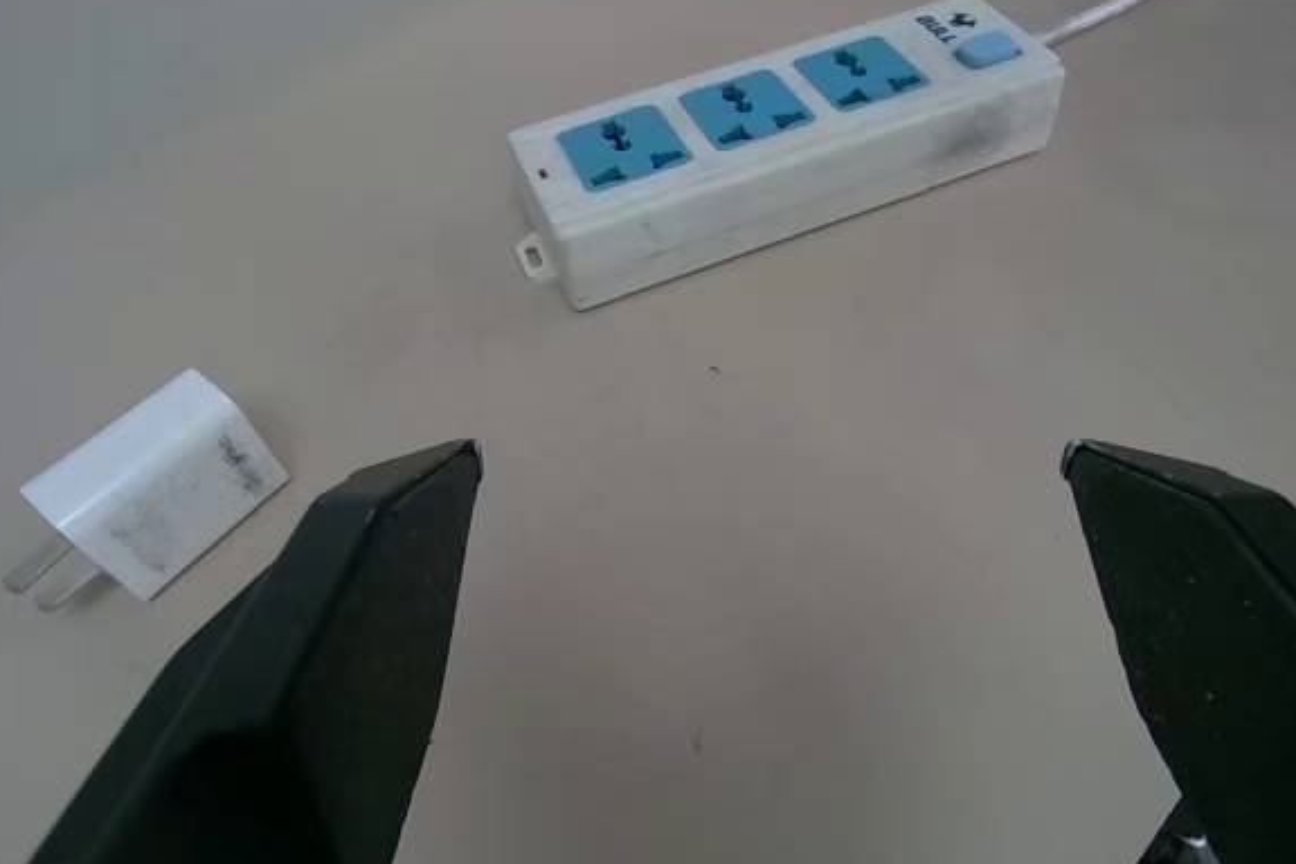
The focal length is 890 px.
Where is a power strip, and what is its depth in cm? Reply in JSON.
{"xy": [658, 183], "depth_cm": 25.5}
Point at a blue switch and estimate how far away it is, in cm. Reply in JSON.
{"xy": [988, 48], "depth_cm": 28.0}
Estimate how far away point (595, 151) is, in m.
0.266
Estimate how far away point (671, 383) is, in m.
0.255
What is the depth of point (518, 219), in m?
0.305
